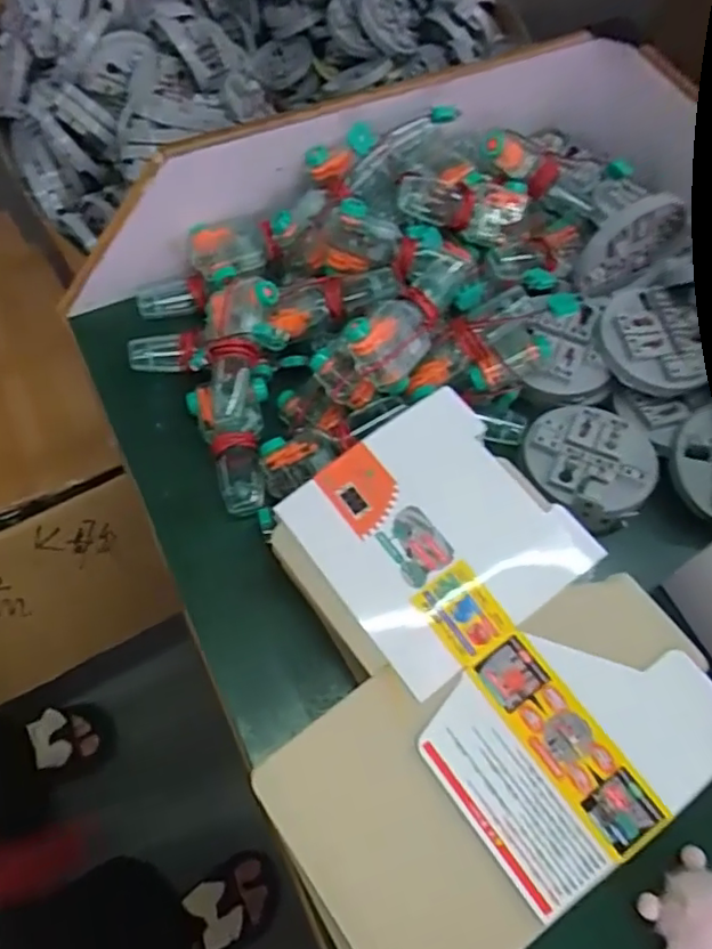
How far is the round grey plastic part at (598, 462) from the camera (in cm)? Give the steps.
Opposite edges: (533, 421), (641, 507)
Real size ≈ 11.4 cm
Apparent size = √((641 - 533)² + (507 - 421)²) = 138 px
Focal length ≈ 680 px
Distance = focal length · real size / apparent size = 680 · 11.4 / 138 = 56.2 cm
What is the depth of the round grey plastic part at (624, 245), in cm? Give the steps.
Opposite edges: (573, 284), (684, 202)
Real size ≈ 12.0 cm
Apparent size = √((684 - 573)² + (284 - 202)²) = 138 px
Distance = focal length · real size / apparent size = 680 · 12.0 / 138 = 59.1 cm
